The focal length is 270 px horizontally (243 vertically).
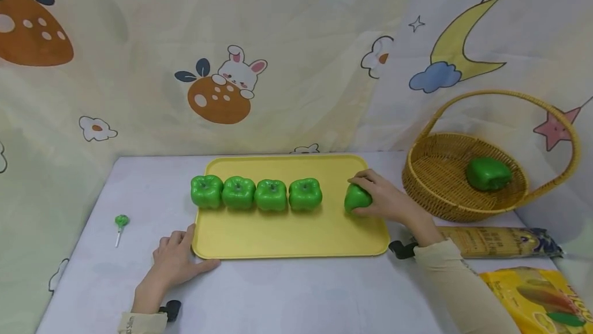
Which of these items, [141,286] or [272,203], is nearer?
[141,286]

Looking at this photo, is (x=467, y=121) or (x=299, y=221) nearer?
(x=299, y=221)

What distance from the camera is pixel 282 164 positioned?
0.731 meters

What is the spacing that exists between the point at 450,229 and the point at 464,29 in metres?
0.431

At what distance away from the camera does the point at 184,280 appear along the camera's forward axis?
1.553 feet

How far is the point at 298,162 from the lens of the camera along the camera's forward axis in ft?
2.424

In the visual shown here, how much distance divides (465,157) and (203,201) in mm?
688

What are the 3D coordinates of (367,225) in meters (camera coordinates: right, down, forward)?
(0.156, 0.146, 0.610)

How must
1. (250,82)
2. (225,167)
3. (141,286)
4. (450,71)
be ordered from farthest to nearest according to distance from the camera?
(225,167) > (450,71) > (250,82) > (141,286)

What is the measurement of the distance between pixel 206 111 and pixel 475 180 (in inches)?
25.82

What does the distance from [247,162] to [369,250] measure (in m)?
0.388

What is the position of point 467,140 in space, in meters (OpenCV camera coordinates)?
(0.438, -0.076, 0.726)

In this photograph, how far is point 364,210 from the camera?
0.549 m

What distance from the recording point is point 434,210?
0.634 m

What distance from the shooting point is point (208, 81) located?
525 millimetres

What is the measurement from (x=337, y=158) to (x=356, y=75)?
0.882 ft

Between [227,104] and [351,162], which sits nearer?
[227,104]

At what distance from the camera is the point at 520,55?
1.860 ft

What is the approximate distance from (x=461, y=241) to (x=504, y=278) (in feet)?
0.302

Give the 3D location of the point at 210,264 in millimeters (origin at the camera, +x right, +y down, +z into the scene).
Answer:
(-175, 220, 530)

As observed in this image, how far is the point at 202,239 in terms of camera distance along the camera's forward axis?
56.5 cm

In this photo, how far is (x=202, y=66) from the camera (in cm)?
50.1

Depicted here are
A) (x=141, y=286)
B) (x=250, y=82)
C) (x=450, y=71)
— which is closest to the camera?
(x=141, y=286)
